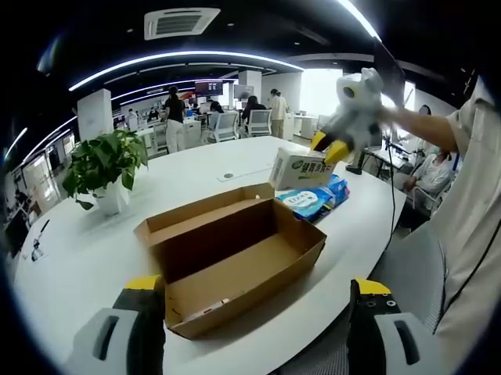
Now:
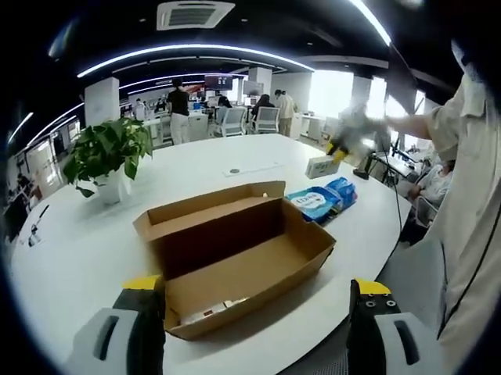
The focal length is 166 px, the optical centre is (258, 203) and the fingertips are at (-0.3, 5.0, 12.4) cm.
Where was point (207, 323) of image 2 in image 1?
[206, 319]
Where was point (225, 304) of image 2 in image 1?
[223, 301]
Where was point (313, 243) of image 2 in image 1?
[305, 239]
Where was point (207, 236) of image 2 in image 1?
[203, 239]
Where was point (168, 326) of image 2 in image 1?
[170, 324]
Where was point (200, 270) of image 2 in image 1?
[199, 272]
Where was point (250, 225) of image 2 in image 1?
[243, 226]
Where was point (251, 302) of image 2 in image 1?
[248, 299]
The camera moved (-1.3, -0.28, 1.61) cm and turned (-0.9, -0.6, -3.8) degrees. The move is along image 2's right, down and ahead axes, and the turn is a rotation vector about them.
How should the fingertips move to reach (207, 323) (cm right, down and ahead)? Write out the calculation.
Match in image 1: (206, 319)
Lens distortion: too large to triangulate
Depth ≈ 16.1 cm
Right of the camera ≈ -6.4 cm
Down from the camera ≈ 15.0 cm
From the fingertips = (right, down, depth) - fingertips = (-6.4, 15.0, 16.1) - (-0.3, 5.0, 12.4) = (-6.1, 10.0, 3.7) cm
Between the fingers? no
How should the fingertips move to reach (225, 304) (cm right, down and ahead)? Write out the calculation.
Match in image 1: (223, 301)
Lens distortion: too large to triangulate
Depth ≈ 21.5 cm
Right of the camera ≈ -5.0 cm
Down from the camera ≈ 15.4 cm
From the fingertips = (right, down, depth) - fingertips = (-5.0, 15.4, 21.5) - (-0.3, 5.0, 12.4) = (-4.7, 10.4, 9.1) cm
Between the fingers? no
